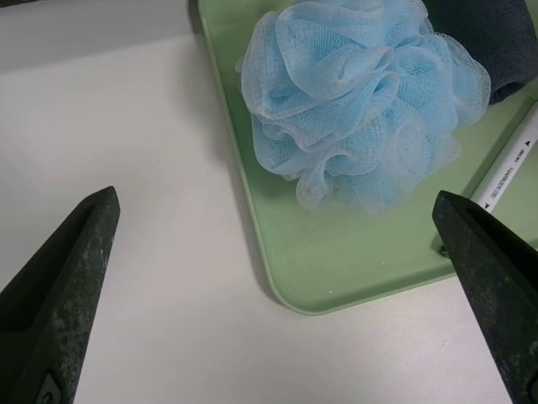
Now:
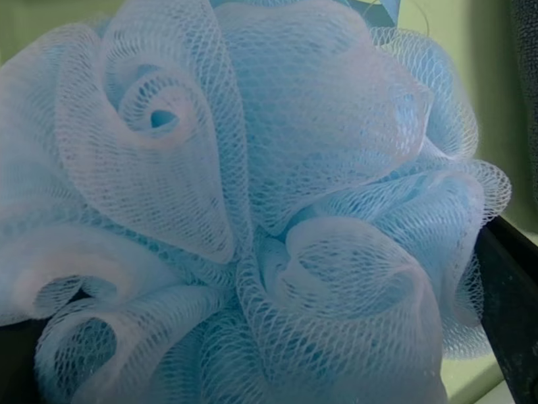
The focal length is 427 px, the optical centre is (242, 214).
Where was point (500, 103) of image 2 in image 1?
hidden
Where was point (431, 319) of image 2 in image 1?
[443, 53]
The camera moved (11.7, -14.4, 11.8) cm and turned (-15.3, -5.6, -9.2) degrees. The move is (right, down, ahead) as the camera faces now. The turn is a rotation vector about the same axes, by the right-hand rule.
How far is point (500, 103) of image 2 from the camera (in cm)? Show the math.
Same point in image 1: hidden, so can't triangulate
Depth ≈ 15.9 cm
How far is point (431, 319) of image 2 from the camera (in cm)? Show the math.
Same point in image 1: (443, 53)
Lens distortion: small
Without the rotation = (443, 53) rotated by (15.3, 5.6, 9.2) degrees = (571, -63)
Parallax in y = -63 − 319 = -382 px
Pixels from centre = -63 − 214 = -277 px
Depth = (focal length × move down − pixels from centre × move ahead) / parallax = (427 × (-14.4) − (-277) × 11.8) / (-382) = (-6148.8 − (-3268.6)) / (-382) = -2880.2 / (-382) = 7.5 cm
